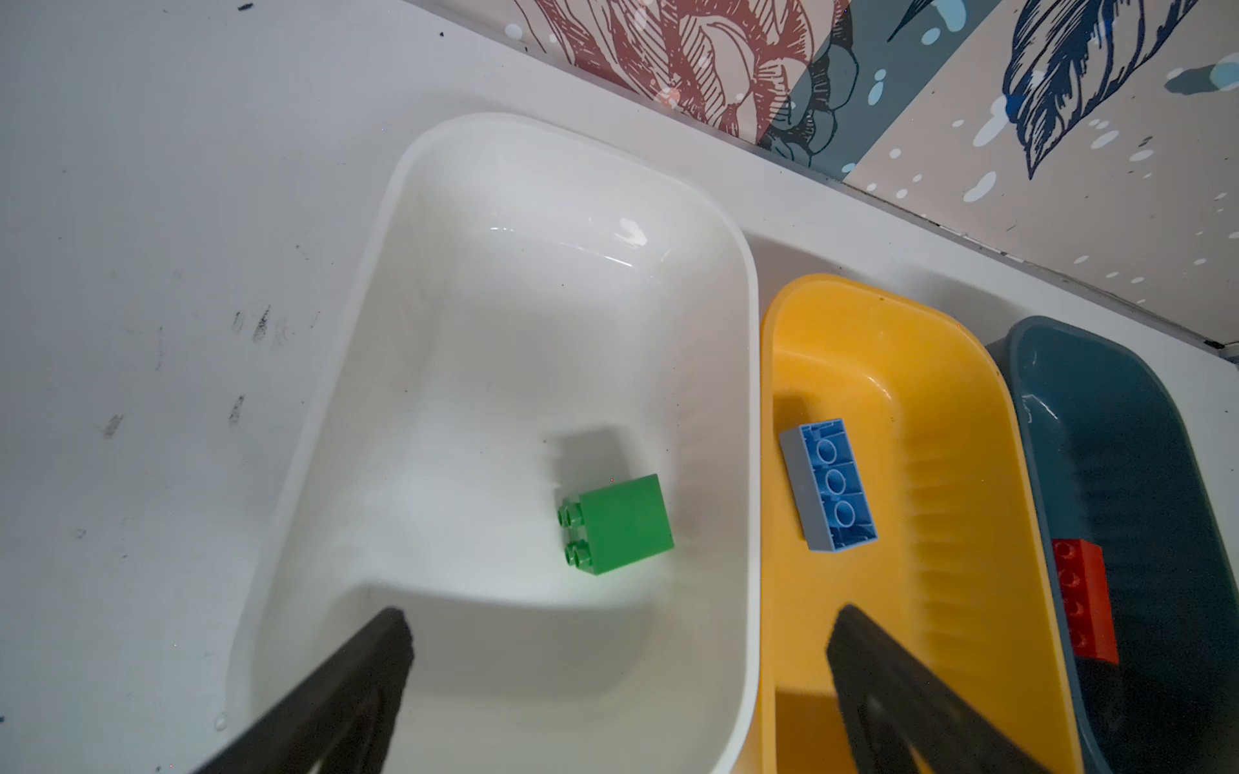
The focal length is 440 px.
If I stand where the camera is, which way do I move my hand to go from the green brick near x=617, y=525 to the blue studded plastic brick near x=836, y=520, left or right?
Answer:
right
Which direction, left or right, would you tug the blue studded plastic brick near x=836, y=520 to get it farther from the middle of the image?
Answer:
right
